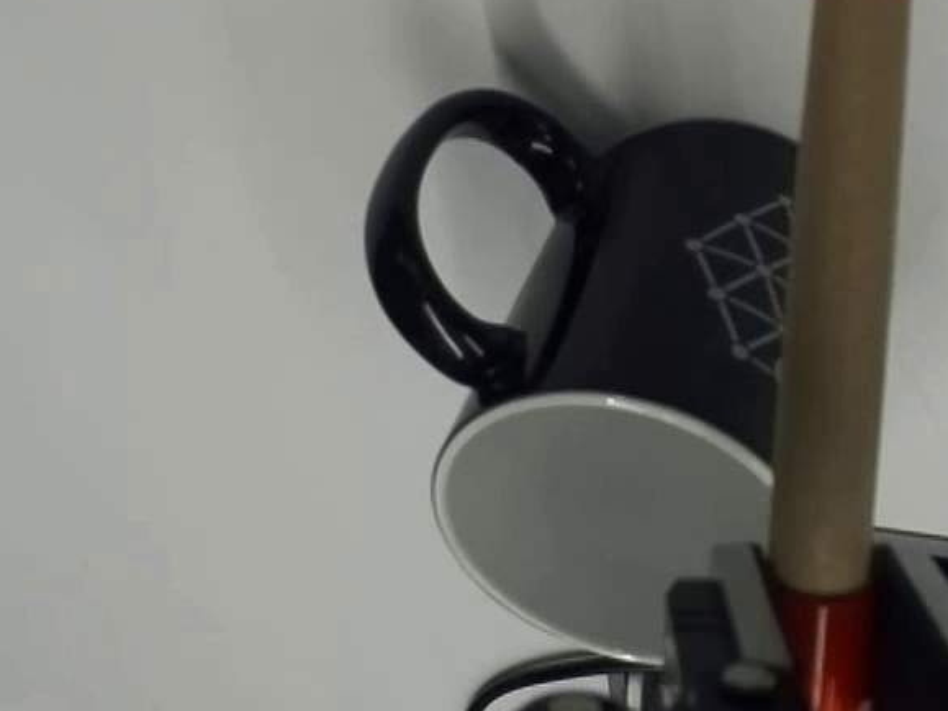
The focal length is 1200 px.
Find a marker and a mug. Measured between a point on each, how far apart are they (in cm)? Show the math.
Marker: at (845, 261), depth ≈ 14.9 cm
Mug: at (650, 290), depth ≈ 24.2 cm
Difference across the image ≈ 2.3 cm
Depth difference = 24.2 − 14.9 = 9.3 cm
Total distance = √(difference across the image² + depth difference²) = √(2.3² + 9.3²) = 9.6 cm
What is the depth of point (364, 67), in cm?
29.4
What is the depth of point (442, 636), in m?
0.476
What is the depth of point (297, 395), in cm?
39.1
